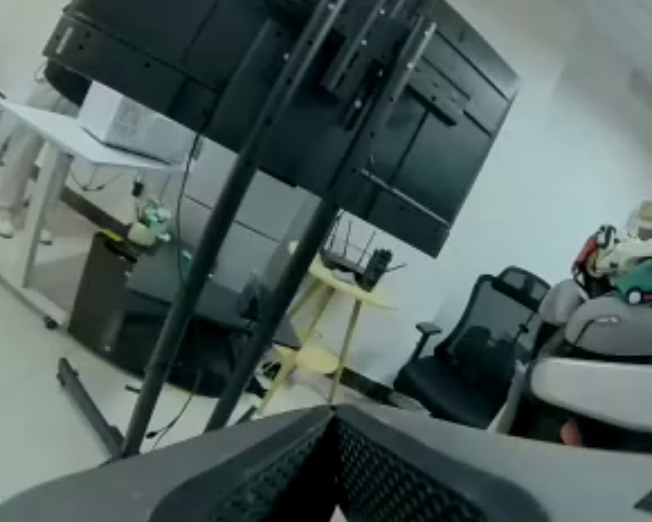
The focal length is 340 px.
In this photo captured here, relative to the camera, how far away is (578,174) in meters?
1.980

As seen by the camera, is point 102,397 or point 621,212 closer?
point 102,397

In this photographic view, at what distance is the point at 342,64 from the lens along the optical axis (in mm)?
691

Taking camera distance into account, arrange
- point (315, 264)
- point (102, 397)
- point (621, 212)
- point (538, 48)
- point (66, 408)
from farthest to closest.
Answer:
point (621, 212) → point (538, 48) → point (315, 264) → point (102, 397) → point (66, 408)

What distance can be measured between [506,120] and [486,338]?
134.1cm

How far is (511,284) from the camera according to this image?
6.089 ft

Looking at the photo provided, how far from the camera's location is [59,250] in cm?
175.2

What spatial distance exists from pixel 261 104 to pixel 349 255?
1.295m

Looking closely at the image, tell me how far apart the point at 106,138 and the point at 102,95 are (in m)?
0.204

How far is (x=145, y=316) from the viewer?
1.261 m

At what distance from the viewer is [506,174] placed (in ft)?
6.313

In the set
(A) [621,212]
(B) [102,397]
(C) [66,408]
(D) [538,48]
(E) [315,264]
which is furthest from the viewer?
(A) [621,212]

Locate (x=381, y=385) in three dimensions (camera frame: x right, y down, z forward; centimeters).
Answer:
(35.9, 83.1, 219.0)

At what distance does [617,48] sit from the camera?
179.5 centimetres

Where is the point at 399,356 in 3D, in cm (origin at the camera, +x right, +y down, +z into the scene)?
(46.7, 62.3, 214.8)

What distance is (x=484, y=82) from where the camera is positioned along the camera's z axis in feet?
3.062

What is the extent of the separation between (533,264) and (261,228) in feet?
5.884

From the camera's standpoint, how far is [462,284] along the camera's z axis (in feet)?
6.773

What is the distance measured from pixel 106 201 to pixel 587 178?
347.9cm

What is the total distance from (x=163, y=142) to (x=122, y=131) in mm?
217

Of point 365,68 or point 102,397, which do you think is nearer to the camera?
point 365,68

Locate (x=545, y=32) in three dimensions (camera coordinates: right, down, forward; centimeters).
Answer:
(145.4, -149.0, 171.1)
